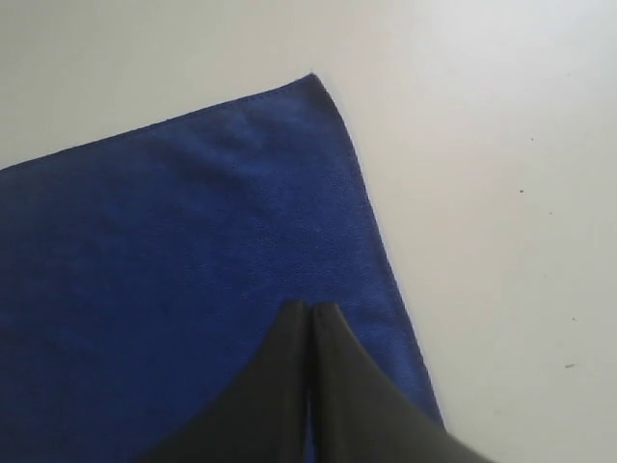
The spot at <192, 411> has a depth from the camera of 10 in.
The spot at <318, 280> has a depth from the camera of 11 in.
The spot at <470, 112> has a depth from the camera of 11 in.
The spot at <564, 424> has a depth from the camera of 9 in.
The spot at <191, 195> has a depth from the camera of 12 in.
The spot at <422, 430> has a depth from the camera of 3 in.
